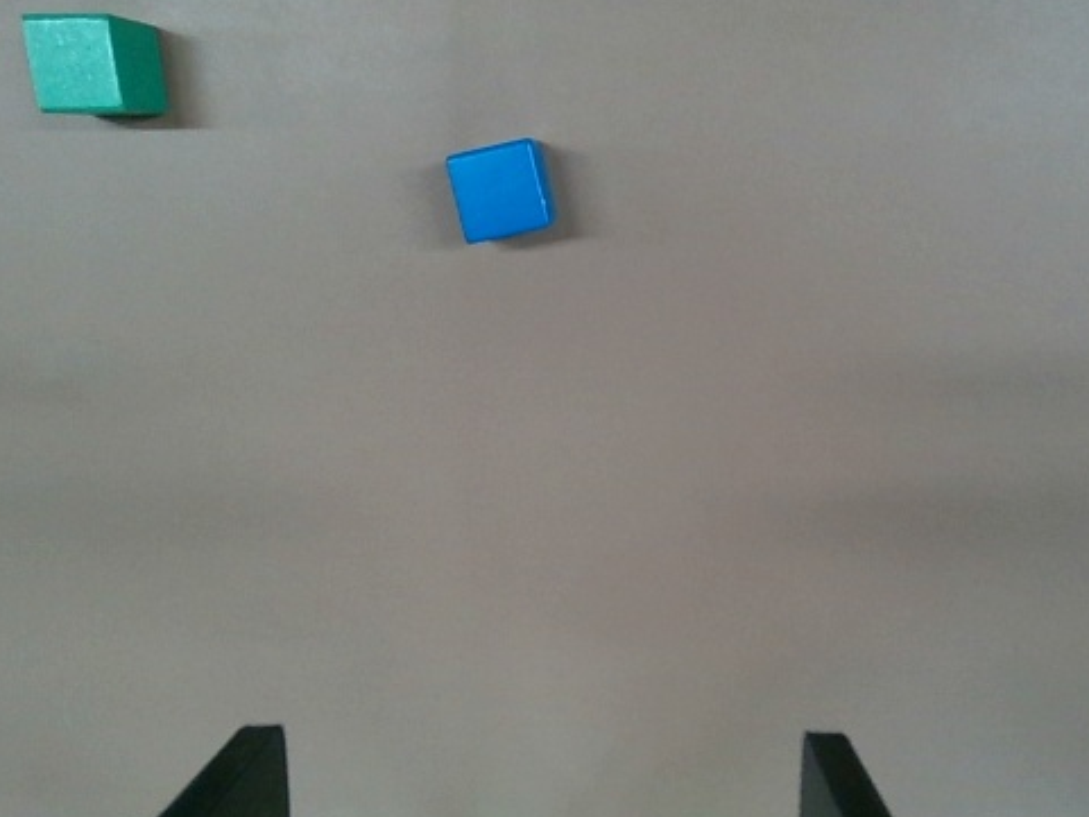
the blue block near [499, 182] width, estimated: 5.4 centimeters.
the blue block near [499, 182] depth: 49.1 centimeters.
